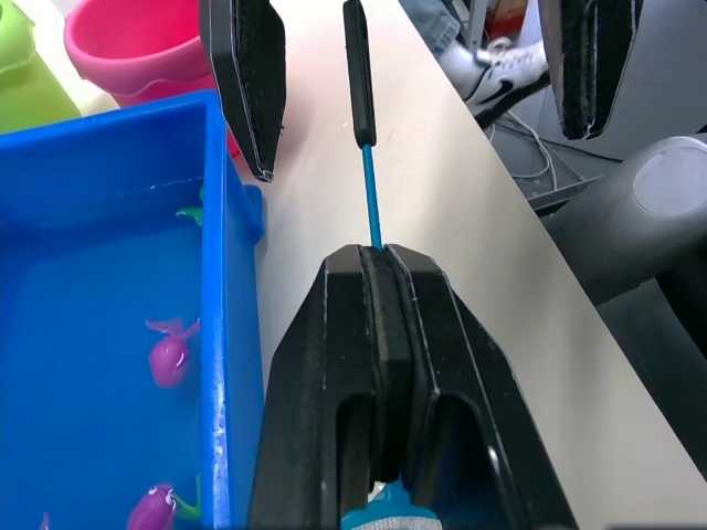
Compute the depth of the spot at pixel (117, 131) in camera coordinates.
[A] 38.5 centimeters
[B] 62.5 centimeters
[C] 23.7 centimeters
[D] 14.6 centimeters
C
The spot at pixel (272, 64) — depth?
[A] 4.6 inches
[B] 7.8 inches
A
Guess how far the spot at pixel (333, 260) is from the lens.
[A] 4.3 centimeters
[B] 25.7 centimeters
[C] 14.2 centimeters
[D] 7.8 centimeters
D
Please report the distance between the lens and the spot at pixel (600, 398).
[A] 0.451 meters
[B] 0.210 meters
B
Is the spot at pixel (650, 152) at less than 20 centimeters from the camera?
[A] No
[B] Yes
A
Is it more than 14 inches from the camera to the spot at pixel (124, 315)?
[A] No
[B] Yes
A
